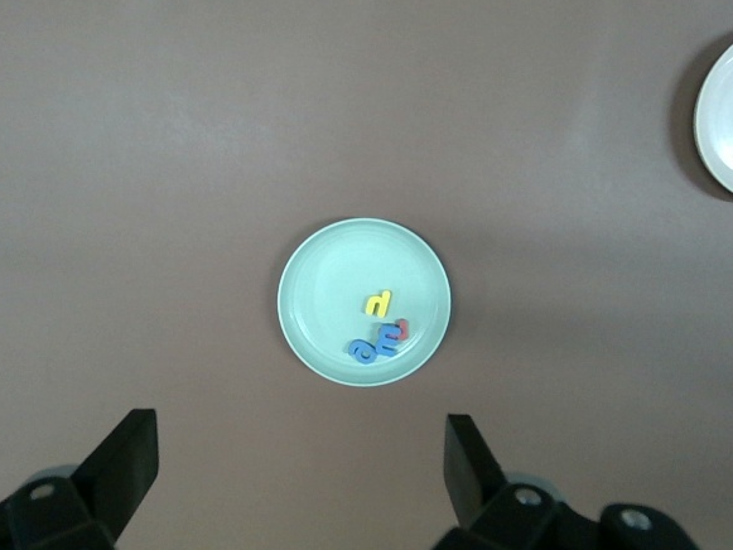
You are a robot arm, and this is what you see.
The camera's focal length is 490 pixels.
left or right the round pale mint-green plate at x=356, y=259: right
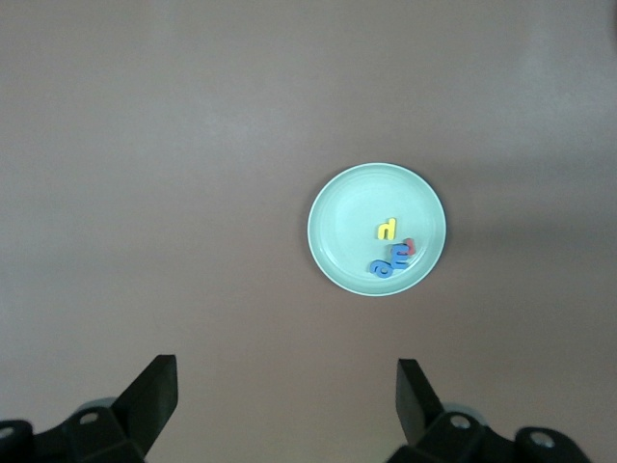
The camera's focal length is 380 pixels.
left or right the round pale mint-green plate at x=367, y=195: right
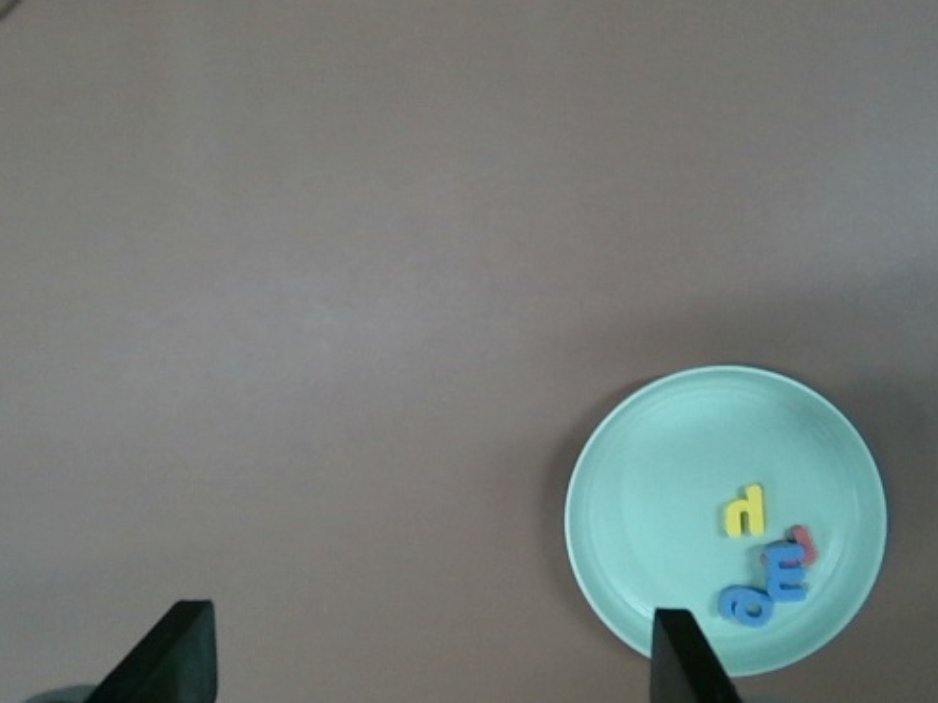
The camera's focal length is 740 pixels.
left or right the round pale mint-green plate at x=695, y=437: right
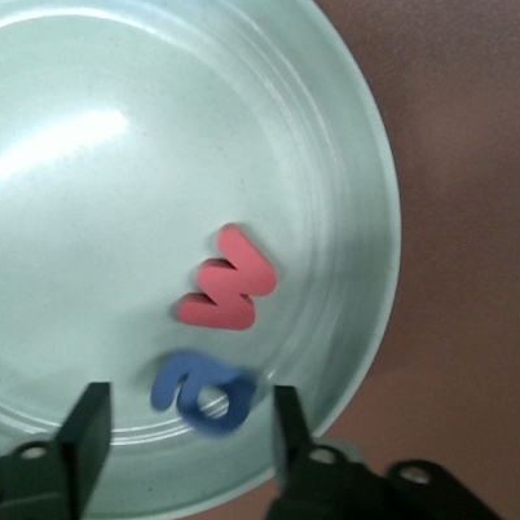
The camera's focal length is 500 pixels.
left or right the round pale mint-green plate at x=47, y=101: left
